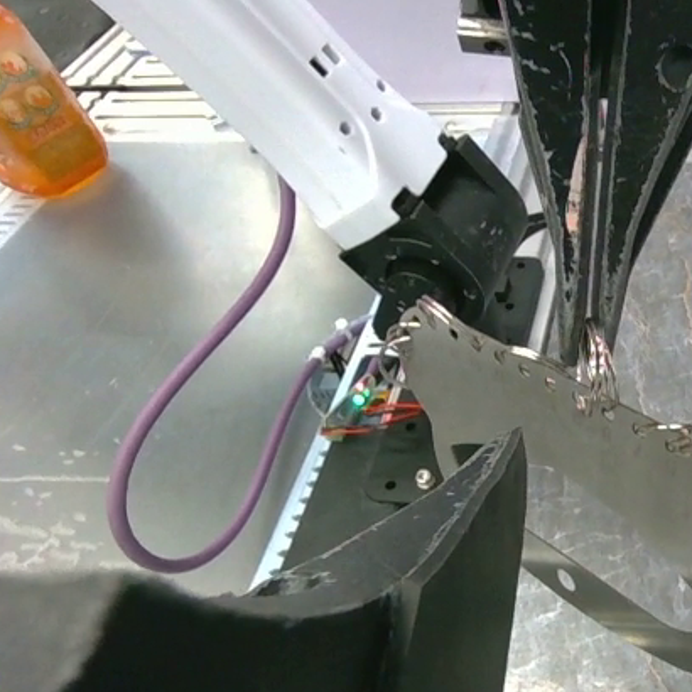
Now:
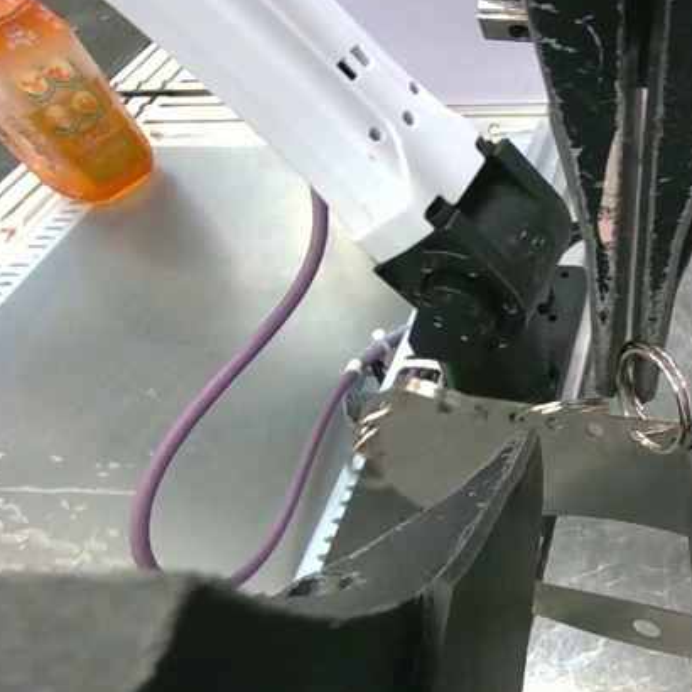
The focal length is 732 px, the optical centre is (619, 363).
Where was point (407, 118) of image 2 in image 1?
[375, 114]
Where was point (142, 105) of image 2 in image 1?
[93, 100]
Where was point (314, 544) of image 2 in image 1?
[282, 522]
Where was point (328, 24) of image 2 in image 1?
[301, 23]
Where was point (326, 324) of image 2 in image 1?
[289, 315]
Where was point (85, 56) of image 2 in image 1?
[37, 51]
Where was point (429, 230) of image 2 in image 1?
[395, 219]
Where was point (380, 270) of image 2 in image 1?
[346, 257]
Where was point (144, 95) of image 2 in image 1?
[94, 90]
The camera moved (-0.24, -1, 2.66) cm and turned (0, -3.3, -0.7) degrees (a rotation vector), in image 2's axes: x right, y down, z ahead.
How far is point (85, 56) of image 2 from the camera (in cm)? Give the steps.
Match in image 1: (37, 51)
Lens distortion: small
With the camera's turn undone = (37, 51) rotated by (0, 3.3, 0.7) degrees = (106, 58)
Parallax in x = 106 − 85 = 21 px
Pixels from centre = 106 − 619 = -513 px
Depth = (focal length × move right − pixels from centre × move ahead) ÷ parallax = (732 × (-0.24) − (-513) × 2.66) ÷ 21 = (-175.68 − (-1364.58)) ÷ 21 = 1188.9 ÷ 21 = 56.6 cm
